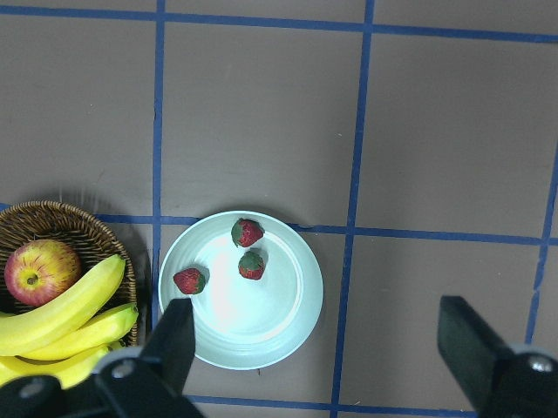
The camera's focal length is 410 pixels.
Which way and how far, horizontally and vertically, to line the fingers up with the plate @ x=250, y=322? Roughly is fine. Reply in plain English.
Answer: 63 mm to the left and 176 mm down, then it's aligned.
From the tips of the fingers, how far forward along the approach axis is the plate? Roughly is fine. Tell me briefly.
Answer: Approximately 323 mm.
